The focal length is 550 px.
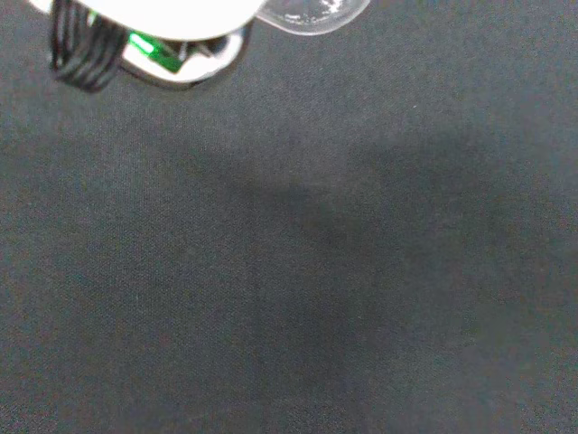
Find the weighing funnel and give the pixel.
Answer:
(311, 14)

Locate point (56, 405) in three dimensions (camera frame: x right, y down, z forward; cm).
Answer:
(-6.8, 5.4, 16.1)

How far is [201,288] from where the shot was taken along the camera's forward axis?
0.588ft

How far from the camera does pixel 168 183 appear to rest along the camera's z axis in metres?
0.19

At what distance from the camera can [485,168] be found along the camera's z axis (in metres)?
0.21

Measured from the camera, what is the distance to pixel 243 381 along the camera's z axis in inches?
6.79

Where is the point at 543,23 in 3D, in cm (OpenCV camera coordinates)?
(11.0, -8.6, 24.5)

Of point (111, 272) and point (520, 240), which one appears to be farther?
point (520, 240)

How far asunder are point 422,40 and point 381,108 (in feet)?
0.13

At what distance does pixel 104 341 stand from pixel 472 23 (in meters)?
0.19

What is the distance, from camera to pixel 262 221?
0.19m

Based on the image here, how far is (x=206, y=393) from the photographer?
0.17 m

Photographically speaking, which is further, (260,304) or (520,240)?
(520,240)

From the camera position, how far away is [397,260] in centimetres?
19.5

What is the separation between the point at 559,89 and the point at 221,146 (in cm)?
14.5

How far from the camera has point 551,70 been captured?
0.24m

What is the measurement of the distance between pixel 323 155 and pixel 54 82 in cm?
9.8
